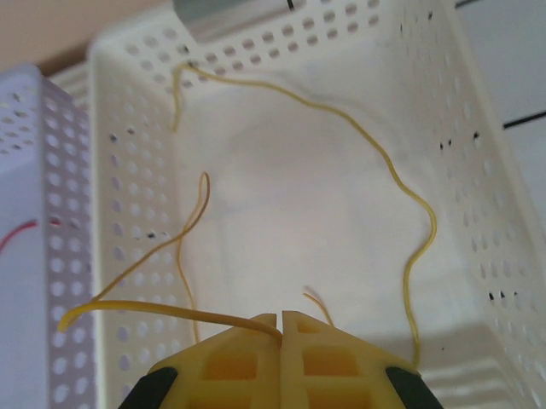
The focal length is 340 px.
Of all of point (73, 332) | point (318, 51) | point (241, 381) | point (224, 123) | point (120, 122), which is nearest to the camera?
point (241, 381)

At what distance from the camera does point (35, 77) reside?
23.3 centimetres

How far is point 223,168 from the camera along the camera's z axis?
26.4 centimetres

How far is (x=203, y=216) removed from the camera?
0.260 m

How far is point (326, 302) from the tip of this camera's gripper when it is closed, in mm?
137

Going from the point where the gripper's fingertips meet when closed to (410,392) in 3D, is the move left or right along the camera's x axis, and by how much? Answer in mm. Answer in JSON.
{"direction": "right", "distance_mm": 21}

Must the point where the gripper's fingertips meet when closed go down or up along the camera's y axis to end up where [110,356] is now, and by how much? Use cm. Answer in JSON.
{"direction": "down", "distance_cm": 4.2}

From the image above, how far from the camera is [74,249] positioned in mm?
223

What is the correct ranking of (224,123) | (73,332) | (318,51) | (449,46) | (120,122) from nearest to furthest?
(449,46) < (73,332) < (120,122) < (318,51) < (224,123)

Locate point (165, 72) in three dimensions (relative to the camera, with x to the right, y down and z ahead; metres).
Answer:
(-0.080, -0.101, 0.249)

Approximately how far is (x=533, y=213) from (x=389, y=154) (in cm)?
10.9

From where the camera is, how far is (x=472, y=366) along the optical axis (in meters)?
0.192

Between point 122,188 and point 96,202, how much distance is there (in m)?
0.024

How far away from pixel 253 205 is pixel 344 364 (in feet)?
0.611

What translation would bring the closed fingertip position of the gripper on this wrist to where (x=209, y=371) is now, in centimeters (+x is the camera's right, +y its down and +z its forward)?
(-1.5, -0.1, -2.6)

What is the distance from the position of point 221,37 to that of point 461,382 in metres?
0.263

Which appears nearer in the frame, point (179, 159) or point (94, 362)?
point (94, 362)

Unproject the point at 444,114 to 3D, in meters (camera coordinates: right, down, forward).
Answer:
(0.099, -0.054, 0.192)

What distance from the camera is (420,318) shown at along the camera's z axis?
20.5 centimetres

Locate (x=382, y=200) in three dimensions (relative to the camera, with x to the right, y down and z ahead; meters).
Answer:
(0.074, -0.005, 0.226)

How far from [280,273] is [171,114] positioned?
16.1 cm

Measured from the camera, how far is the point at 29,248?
0.983 feet

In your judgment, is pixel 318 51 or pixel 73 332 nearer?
pixel 73 332

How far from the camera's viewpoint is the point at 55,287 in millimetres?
200

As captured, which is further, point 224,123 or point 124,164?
point 224,123

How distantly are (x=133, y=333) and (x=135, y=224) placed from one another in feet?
0.217

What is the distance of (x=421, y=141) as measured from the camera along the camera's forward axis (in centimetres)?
22.5
